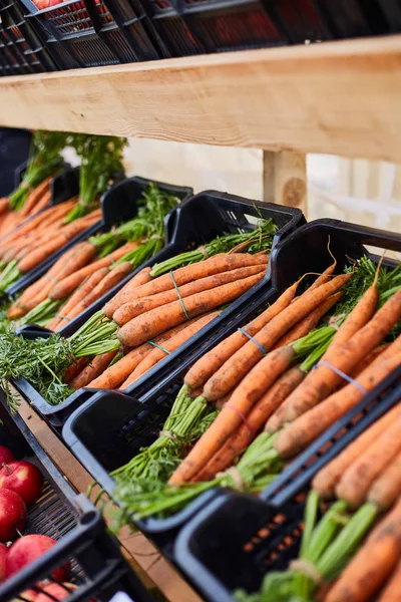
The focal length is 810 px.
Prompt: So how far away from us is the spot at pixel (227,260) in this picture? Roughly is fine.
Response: Around 112 cm.

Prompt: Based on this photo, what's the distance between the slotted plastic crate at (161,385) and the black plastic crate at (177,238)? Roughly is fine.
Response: Around 31 cm.

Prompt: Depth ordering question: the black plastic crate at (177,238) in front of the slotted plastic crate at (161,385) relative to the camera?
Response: No.

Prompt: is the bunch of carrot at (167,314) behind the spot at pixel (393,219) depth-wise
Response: No.

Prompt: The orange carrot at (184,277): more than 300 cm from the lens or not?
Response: No.

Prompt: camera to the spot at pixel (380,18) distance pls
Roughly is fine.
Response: Around 72 cm.

